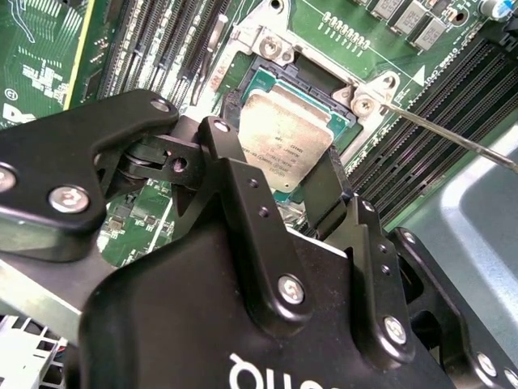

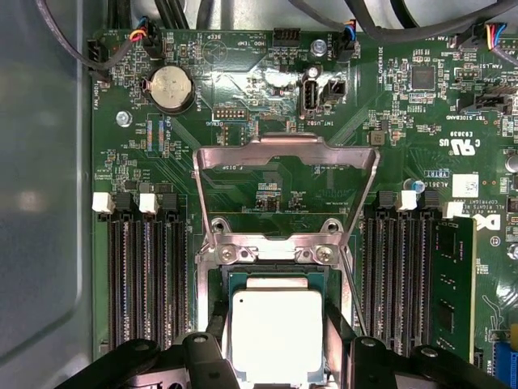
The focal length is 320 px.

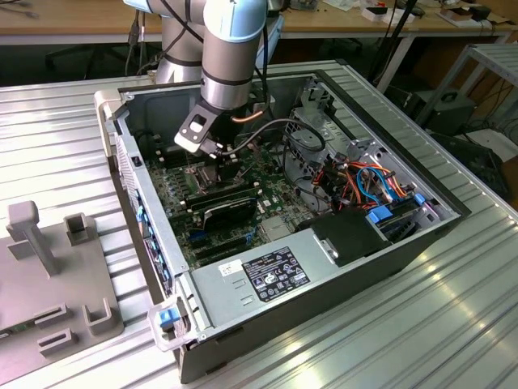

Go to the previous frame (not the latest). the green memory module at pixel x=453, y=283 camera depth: 138 mm
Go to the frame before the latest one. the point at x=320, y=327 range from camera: 147 mm
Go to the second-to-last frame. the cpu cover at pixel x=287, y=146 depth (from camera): 154 mm
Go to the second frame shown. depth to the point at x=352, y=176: 158 mm
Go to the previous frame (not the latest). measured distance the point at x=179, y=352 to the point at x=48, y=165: 91 mm
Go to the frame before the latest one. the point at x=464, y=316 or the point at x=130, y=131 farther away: the point at x=130, y=131
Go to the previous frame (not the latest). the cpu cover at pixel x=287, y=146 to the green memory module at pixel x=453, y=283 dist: 95 mm
